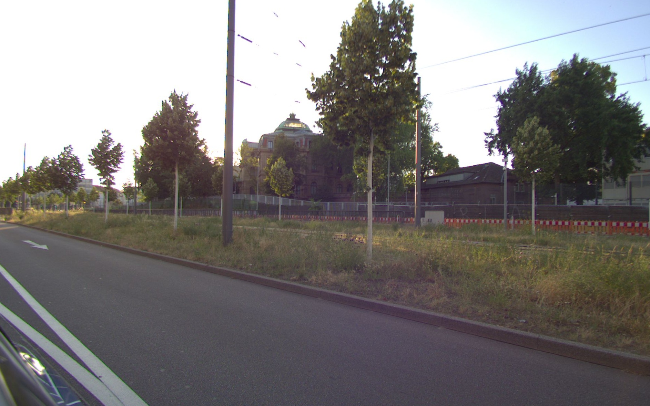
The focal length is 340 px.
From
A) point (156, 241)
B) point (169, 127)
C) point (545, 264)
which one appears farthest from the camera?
point (169, 127)

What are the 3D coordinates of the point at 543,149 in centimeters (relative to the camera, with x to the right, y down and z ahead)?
(1112, -264, 1773)

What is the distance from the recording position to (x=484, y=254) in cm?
864

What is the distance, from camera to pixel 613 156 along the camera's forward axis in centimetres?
3573

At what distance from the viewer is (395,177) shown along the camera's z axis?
5561cm

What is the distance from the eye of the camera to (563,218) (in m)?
29.6

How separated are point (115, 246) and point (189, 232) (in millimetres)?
2732

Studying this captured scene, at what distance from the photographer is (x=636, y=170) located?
36.0 m

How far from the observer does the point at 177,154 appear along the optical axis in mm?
13938

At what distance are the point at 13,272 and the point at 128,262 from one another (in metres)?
2.38

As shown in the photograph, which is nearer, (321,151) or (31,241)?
(31,241)

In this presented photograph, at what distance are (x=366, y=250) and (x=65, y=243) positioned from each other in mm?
13156

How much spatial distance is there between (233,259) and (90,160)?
677 inches

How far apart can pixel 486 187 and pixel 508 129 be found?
21.3 meters

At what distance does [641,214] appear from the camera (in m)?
26.6

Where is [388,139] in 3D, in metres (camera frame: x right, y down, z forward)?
(1.46, -1.42, 7.90)

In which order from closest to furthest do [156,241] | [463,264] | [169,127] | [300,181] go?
[463,264] → [156,241] → [169,127] → [300,181]

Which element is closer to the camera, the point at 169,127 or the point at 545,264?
the point at 545,264

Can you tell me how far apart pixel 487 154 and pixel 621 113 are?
48.4 ft

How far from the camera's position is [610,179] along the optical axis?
125 ft

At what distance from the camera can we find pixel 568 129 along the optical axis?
3639cm

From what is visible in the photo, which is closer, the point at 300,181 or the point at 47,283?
the point at 47,283

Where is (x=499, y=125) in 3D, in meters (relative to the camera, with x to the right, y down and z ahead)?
(18.66, -8.08, 37.10)
